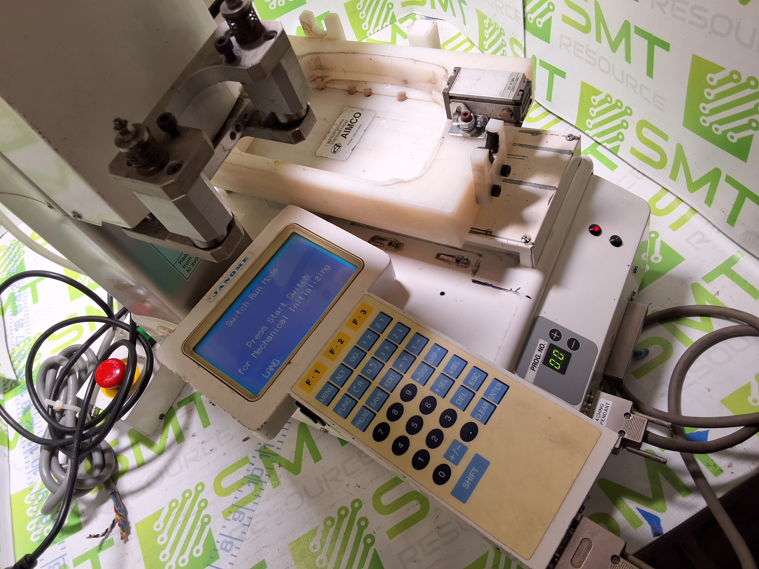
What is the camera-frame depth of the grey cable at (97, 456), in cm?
59.7
